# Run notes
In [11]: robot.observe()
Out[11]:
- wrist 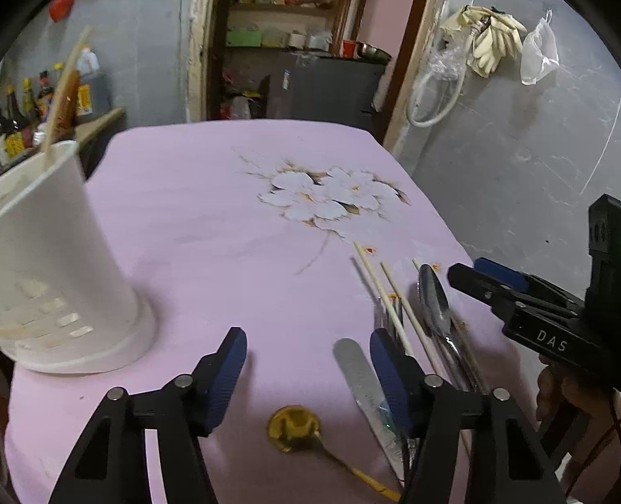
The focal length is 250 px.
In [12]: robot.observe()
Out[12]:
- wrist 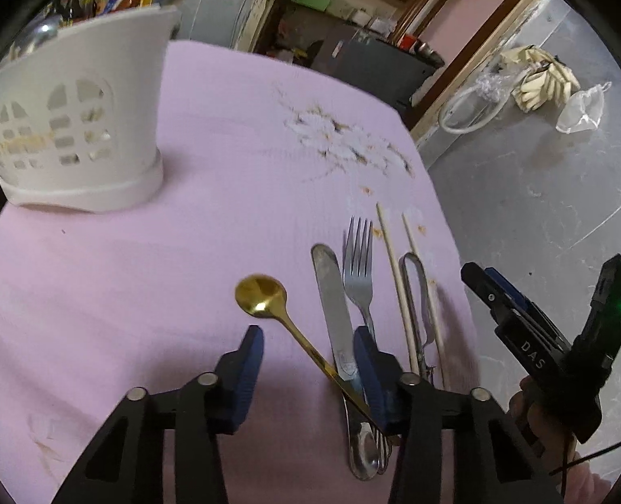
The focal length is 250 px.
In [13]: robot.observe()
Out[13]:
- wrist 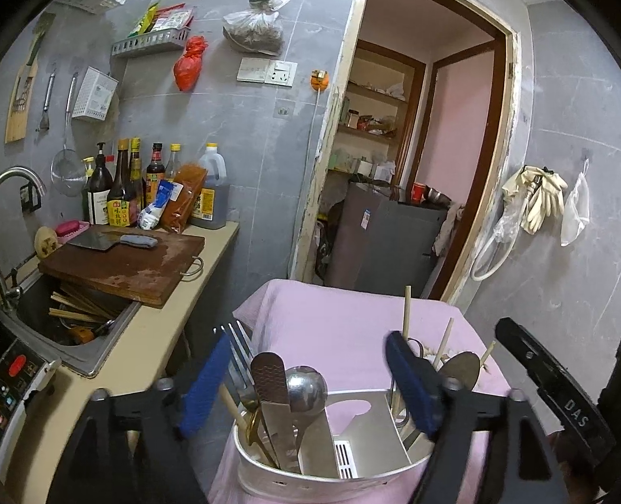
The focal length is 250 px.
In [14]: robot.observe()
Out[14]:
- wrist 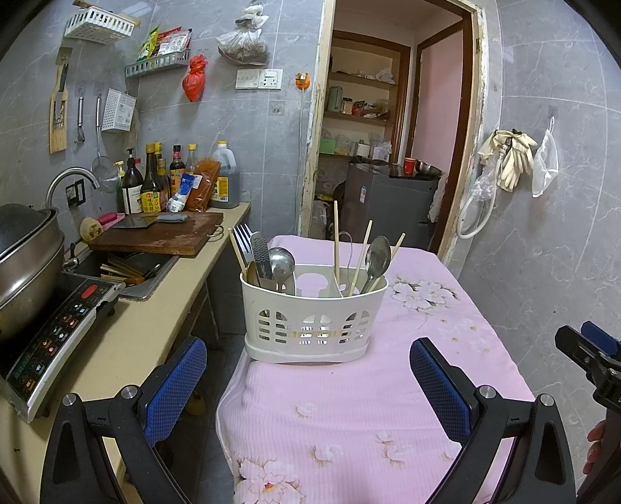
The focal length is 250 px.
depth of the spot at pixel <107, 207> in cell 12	12.5 cm
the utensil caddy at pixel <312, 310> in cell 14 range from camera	28.2 cm
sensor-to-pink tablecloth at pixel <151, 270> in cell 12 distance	12.2 cm
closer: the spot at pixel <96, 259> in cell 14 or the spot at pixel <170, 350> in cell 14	the spot at pixel <170, 350> in cell 14
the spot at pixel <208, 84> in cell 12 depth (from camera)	24.7 cm
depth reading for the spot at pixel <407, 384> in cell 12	7.1 cm
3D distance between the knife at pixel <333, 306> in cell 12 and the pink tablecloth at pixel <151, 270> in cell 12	11.5 cm
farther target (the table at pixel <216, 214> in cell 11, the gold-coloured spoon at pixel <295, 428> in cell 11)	the table
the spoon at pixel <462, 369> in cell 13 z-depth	16.1 cm
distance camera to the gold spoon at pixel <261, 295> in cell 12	13.7 cm
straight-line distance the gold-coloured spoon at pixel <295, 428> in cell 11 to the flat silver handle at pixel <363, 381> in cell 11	5.4 cm
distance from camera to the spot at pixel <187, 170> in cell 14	86.1 cm
